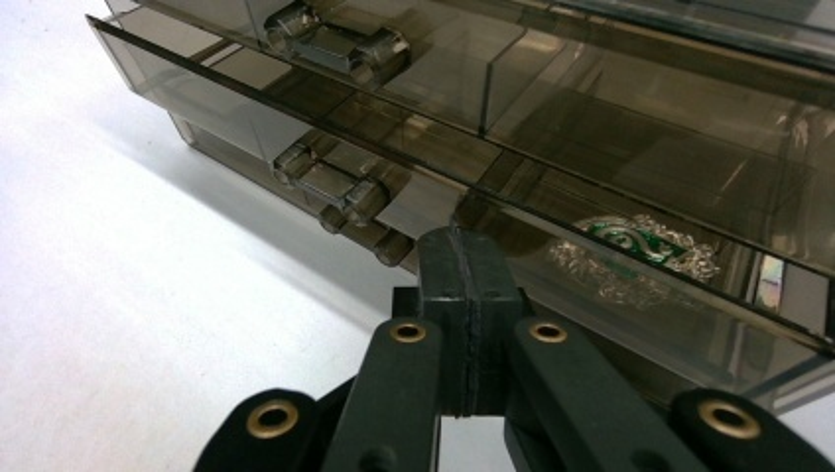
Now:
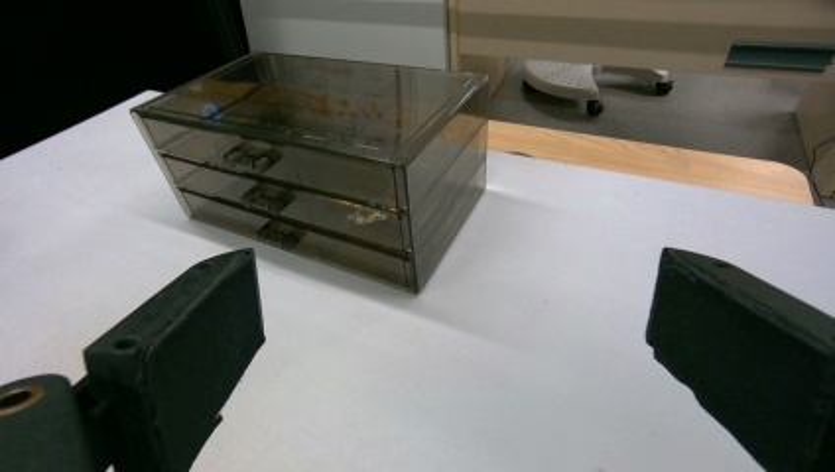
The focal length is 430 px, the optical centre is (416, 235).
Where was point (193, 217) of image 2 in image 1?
[196, 146]
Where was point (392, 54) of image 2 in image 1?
out of view
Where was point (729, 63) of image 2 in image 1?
out of view
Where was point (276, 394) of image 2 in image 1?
out of view
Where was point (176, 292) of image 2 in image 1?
on the gripper
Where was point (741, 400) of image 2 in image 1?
on the gripper
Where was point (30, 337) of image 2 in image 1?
out of view
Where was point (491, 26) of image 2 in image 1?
out of view
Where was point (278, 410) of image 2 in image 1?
out of view
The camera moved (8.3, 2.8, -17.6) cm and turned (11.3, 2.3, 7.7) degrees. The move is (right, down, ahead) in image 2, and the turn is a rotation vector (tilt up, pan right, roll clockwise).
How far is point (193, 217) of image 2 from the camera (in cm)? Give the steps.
In image 1: (196, 146)
Lens distortion: small
Corrected for the turn = (196, 146) rotated by (-11.3, -2.3, -7.7) degrees = (173, 262)
Disparity in y = 262 - 217 = 45 px
Pixels from centre = 262 - 235 = 27 px
Depth = (focal length * move down - pixels from centre * move ahead) / disparity = (430 * 2.8 - 27 * (-17.6)) / 45 = (1204 - (-475.2)) / 45 = 1679.2 / 45 = 37.3 cm
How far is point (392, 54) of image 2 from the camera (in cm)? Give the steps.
In image 1: out of view, so can't triangulate
Depth by eye ~ 148.7 cm
